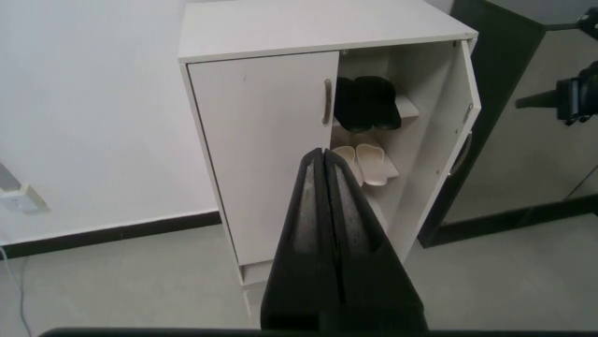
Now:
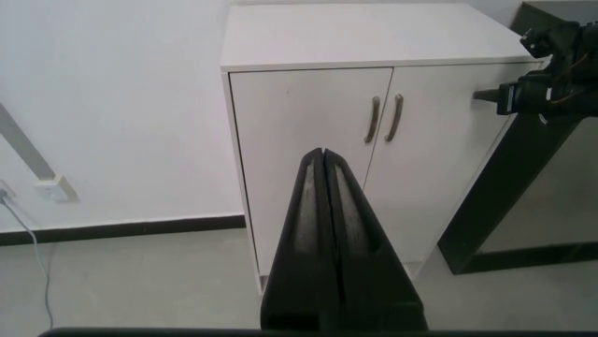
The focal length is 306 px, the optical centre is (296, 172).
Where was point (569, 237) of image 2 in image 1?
[521, 202]
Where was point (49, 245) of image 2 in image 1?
[21, 259]
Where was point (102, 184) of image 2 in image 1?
[72, 191]
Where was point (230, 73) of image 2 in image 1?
[188, 64]
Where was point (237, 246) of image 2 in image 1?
[216, 243]
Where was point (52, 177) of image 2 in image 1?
[18, 187]
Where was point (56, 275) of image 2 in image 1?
[30, 289]
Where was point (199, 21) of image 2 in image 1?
[157, 21]
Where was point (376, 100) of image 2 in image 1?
[327, 82]
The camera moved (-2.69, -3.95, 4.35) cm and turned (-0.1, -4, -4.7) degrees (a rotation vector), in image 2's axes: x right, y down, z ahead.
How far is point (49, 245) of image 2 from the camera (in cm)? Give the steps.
In image 1: (21, 259)
Lens distortion: small
With the camera's turn undone = (21, 259) rotated by (0.1, 4, 4.7) degrees = (52, 233)
Disparity in y = 233 − 245 = -12 px
Pixels from centre = 233 − 172 = 61 px
Depth = (focal length × move down − pixels from centre × move ahead) ÷ disparity = (306 × (-3.95) − 61 × 4.35) ÷ (-12) = (-1208.7 − 265.35) ÷ (-12) = -1474.05 ÷ (-12) = 122.8 cm
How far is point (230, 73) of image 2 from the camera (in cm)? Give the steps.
In image 1: (188, 64)
Lens distortion: small
With the camera's turn undone = (188, 64) rotated by (0.1, 4, 4.7) degrees = (220, 58)
Disparity in y = 58 − 73 = -15 px
Pixels from centre = 58 − 172 = -114 px
Depth = (focal length × move down − pixels from centre × move ahead) ÷ disparity = (306 × (-3.95) − (-114) × 4.35) ÷ (-15) = (-1208.7 − (-495.9)) ÷ (-15) = -712.8 ÷ (-15) = 47.5 cm
